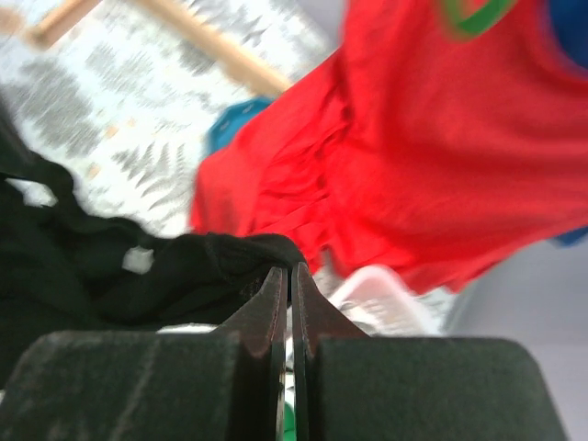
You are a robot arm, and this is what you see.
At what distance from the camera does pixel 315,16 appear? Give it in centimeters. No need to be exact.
62
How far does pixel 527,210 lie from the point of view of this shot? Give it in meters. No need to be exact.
0.34
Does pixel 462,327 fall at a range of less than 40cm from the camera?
No
